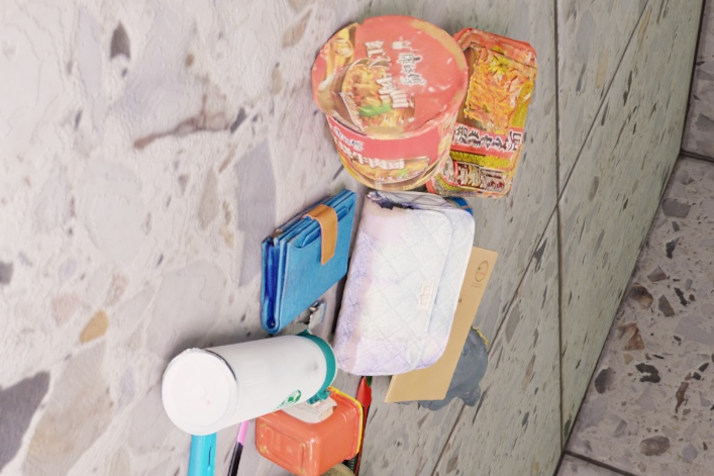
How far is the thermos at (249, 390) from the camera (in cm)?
81.4
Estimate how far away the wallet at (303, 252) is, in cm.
88.6
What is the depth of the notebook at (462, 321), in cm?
114.8
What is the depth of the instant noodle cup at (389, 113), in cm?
85.3
